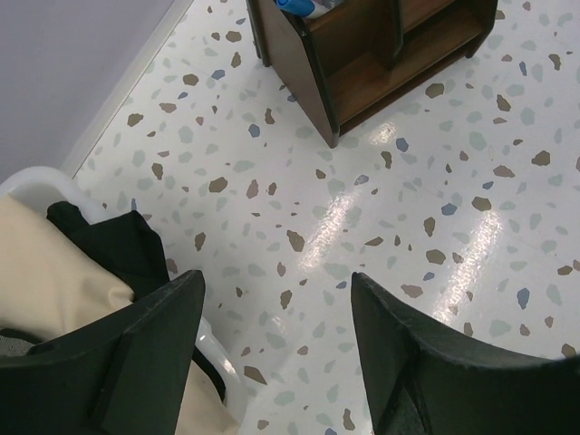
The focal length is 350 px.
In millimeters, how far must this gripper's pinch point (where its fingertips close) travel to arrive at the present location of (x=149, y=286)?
131

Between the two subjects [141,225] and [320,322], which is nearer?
[141,225]

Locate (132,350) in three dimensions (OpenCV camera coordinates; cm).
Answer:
(-3.8, 3.0, 8.1)

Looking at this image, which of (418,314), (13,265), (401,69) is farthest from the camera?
(401,69)

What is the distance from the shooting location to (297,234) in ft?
1.188

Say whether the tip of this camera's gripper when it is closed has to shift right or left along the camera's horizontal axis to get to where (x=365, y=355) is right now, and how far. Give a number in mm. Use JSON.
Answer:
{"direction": "right", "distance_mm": 32}

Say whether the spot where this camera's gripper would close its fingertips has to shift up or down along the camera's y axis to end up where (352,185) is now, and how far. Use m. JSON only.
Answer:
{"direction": "up", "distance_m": 0.061}

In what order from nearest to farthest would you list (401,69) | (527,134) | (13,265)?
1. (13,265)
2. (401,69)
3. (527,134)

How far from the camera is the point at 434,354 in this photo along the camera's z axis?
67mm

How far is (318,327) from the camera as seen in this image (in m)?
0.345

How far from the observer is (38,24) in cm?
32.0

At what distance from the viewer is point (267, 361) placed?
0.344m

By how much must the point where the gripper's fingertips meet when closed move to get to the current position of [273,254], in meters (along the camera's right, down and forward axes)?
(-0.015, 0.010, 0.213)

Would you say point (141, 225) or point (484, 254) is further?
point (484, 254)

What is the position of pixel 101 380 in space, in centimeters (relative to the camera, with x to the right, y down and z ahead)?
(-3.8, 3.1, 6.8)

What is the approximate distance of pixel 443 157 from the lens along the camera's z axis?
0.363 m

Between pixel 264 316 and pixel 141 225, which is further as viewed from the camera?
pixel 264 316

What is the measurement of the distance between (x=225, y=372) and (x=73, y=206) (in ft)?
0.560

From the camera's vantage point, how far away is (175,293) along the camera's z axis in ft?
0.368

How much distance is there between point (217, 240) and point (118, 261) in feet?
0.405

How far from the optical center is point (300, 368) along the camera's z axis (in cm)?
34.0

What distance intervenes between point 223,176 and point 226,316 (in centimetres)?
14.6

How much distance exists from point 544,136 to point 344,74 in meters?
0.215

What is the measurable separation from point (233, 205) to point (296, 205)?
6.7cm

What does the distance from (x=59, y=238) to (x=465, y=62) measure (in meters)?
0.420

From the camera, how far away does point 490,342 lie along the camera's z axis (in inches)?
12.99

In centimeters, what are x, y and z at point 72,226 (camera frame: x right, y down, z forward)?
(-17.1, 0.4, 26.9)
